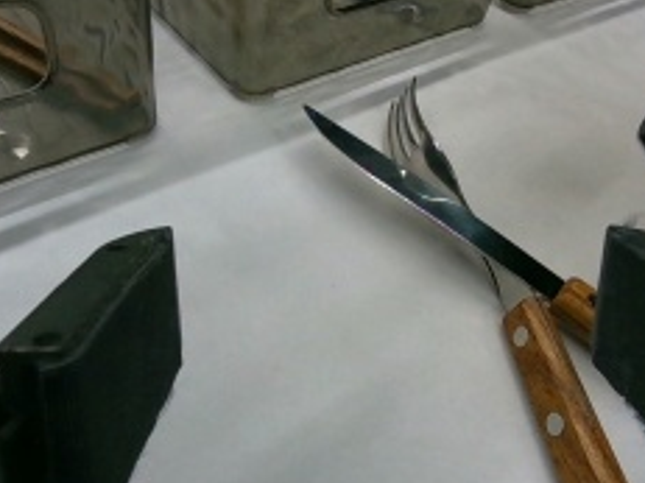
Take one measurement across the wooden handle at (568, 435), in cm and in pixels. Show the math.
Real size ≈ 1.3 cm
Endpoints: (547, 445), (596, 423)
Apparent size = √((596 − 547)² + (445 − 423)²) = 54 px
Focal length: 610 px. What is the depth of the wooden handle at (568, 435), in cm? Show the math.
Depth = focal length × real size / apparent size = 610 × 1.3 / 54 = 14.7 cm
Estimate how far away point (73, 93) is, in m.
0.186
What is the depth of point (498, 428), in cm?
16.3
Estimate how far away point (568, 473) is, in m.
0.150
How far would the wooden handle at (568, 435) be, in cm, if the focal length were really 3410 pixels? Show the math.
Depth = focal length × real size / apparent size = 3410 × 1.3 / 54 = 82.1 cm
